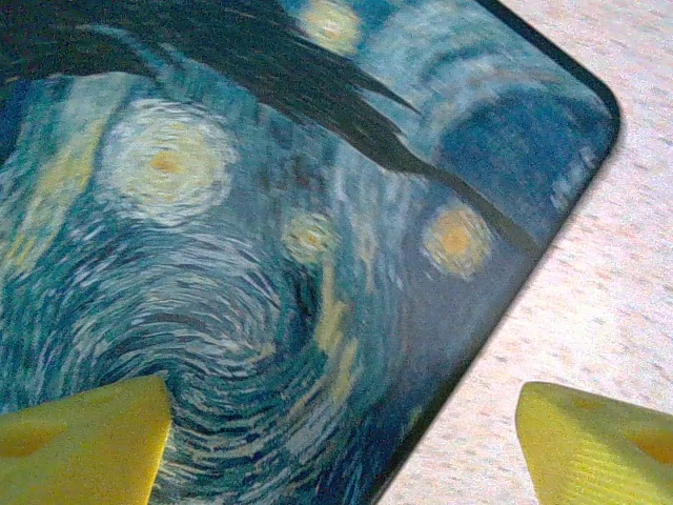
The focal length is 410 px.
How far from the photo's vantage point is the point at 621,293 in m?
0.193

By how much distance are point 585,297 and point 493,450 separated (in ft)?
0.273

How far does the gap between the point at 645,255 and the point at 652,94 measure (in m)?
0.081

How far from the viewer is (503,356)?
187 mm

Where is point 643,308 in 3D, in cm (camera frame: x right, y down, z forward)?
(14.7, 2.7, 19.4)

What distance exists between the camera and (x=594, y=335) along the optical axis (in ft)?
0.626

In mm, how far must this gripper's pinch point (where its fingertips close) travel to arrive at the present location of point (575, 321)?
148

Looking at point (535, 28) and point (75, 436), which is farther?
point (535, 28)

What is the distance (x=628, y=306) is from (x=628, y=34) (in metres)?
0.136

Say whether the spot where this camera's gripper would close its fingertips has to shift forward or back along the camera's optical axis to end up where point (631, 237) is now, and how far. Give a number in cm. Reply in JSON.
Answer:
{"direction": "forward", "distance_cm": 10.3}

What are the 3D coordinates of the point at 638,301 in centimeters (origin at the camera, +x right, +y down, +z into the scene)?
(14.5, 2.4, 19.4)

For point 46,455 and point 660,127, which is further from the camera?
point 660,127

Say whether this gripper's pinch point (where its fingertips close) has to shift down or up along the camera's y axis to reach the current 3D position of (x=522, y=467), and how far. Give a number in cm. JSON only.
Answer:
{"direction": "down", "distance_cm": 6.3}

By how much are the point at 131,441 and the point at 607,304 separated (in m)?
0.203

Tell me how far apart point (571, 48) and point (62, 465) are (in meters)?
0.249

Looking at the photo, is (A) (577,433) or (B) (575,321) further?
(B) (575,321)

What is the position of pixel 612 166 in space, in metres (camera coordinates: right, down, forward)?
(0.135, -0.042, 0.198)

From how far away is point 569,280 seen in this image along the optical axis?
192 mm

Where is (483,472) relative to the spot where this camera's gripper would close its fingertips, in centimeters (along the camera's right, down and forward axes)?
(6.5, 6.5, 8.9)

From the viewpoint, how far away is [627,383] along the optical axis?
190 millimetres

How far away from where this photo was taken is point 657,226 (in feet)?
0.647

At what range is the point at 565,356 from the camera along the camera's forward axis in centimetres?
18.9

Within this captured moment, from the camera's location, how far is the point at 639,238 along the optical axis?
0.643 feet

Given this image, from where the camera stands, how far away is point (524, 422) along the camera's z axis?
3.59 inches
